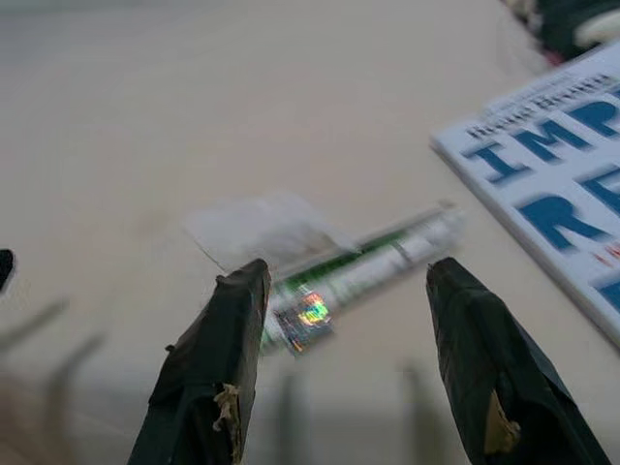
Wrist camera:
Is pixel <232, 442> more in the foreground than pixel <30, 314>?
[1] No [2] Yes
[2] Yes
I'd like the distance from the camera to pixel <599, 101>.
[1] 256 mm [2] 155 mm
[1] 256 mm
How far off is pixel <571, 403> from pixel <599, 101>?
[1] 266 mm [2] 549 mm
[1] 266 mm
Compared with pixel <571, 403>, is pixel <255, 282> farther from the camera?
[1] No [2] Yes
[2] Yes
